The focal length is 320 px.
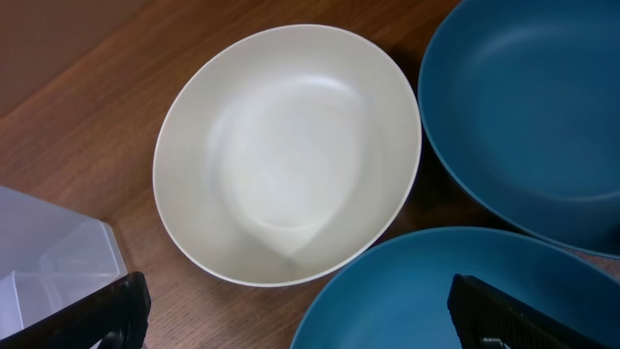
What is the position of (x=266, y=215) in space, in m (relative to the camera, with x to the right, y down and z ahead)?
(-0.033, 0.035, 0.259)

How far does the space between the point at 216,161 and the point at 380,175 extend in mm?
144

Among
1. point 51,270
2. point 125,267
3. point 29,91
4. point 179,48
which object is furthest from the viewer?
point 29,91

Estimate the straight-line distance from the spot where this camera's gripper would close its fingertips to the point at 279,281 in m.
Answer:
0.11

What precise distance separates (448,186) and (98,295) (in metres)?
0.22

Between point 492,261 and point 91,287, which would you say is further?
point 91,287

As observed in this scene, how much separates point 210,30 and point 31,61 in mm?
227

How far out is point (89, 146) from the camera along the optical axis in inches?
13.55

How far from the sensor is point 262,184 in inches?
10.63

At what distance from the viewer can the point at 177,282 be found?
26.3 centimetres

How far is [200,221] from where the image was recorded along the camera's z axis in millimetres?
246

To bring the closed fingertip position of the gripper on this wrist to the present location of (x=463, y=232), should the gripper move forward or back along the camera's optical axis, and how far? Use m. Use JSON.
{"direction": "forward", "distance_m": 0.079}

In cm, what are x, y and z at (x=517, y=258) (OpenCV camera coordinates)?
(11.9, 4.8, 17.6)

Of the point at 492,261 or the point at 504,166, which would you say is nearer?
the point at 492,261

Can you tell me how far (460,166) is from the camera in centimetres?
20.9

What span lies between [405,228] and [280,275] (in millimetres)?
96

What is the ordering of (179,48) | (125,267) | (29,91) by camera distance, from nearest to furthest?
(125,267)
(179,48)
(29,91)

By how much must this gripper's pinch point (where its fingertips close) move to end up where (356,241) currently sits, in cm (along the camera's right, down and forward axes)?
(3.3, 1.0, 11.3)

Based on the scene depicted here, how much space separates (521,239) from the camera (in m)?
0.17

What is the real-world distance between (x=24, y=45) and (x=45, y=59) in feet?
0.08

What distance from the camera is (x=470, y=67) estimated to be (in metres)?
0.25

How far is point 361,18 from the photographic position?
30.5 centimetres

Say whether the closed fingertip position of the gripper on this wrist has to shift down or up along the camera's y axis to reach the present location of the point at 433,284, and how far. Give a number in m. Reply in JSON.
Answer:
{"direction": "down", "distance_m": 0.038}

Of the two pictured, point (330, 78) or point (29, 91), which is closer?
point (330, 78)

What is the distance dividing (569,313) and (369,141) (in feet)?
0.54

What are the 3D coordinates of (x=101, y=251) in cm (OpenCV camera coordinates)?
(-17.4, 6.6, 26.3)

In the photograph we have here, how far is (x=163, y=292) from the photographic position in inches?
10.35
